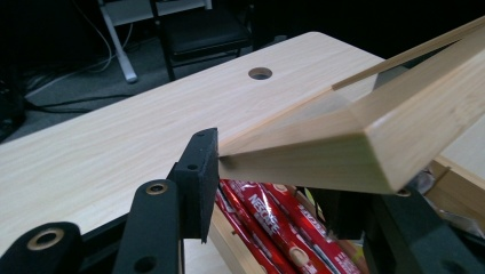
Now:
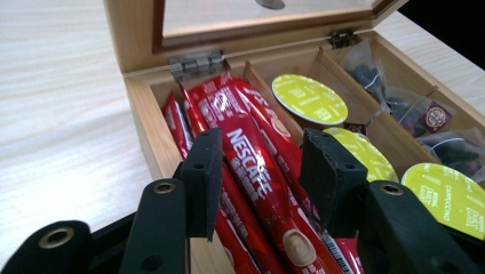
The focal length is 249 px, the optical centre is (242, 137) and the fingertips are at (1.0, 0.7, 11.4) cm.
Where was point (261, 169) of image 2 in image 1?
[271, 216]
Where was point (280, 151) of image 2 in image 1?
[281, 202]
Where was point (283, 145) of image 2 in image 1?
[282, 198]
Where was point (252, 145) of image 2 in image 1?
[263, 203]
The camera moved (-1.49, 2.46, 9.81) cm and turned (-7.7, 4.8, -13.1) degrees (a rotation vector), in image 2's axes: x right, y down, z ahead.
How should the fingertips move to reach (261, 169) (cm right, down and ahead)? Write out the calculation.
Match in image 1: (271, 216)
Lens distortion: small
With the camera's turn undone = (271, 216) rotated by (7.7, -4.8, 13.1) degrees = (235, 182)
Disparity in x = 235 - 261 = -26 px
Pixels from centre = 235 - 242 = -7 px
Depth = (focal length * move right - pixels from centre * move ahead) / disparity = (249 * (-1.49) - (-7) * 9.81) / (-26) = (-371.01 - (-68.67)) / (-26) = -302.34 / (-26) = 11.6 cm
Right of the camera = (x - centre x) * depth / focal length = (261 - 242) * 11.6 / 249 = 0.9 cm
Down from the camera = (y - centre y) * depth / focal length = (169 - 137) * 11.6 / 249 = 1.5 cm
Offset = (right, down, depth) - fingertips = (0.9, 1.5, 11.6) - (1.0, 0.7, 11.4) = (-0.1, 0.8, 0.2) cm
Between the fingers? yes
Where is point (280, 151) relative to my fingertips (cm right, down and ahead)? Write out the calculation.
Match in image 1: (281, 202)
Lens distortion: small
With the camera's turn undone = (281, 202) rotated by (7.7, -4.8, 13.1) degrees = (248, 172)
Disparity in x = 248 - 280 = -32 px
Pixels from centre = 248 - 242 = 6 px
Depth = (focal length * move right - pixels from centre * move ahead) / disparity = (249 * (-1.49) - 6 * 9.81) / (-32) = (-371.01 - 58.86) / (-32) = -429.87 / (-32) = 13.4 cm
Right of the camera = (x - centre x) * depth / focal length = (280 - 242) * 13.4 / 249 = 2.0 cm
Down from the camera = (y - centre y) * depth / focal length = (151 - 137) * 13.4 / 249 = 0.8 cm
Offset = (right, down, depth) - fingertips = (2.0, 0.8, 13.4) - (1.0, 0.7, 11.4) = (1.0, 0.1, 2.0) cm
Between the fingers? no
